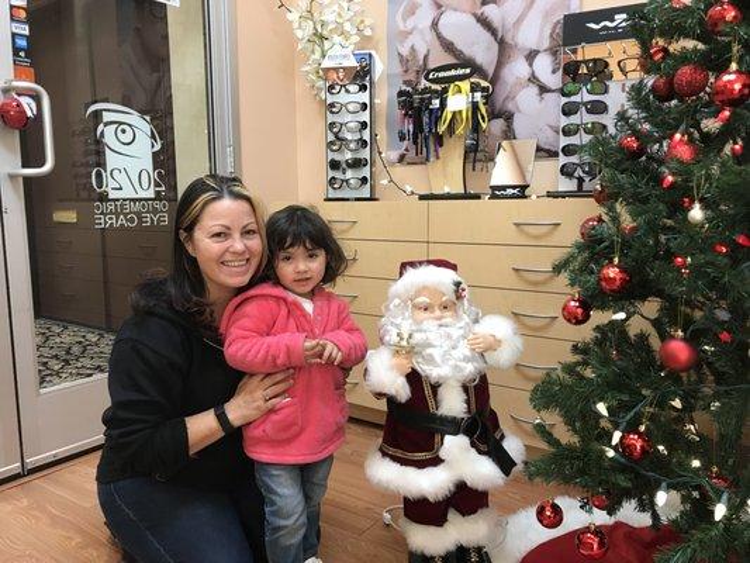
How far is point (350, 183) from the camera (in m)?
2.541
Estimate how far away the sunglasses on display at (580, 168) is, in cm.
203.1
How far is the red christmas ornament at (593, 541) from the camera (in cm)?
111.6
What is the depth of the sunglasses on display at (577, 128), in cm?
199.9
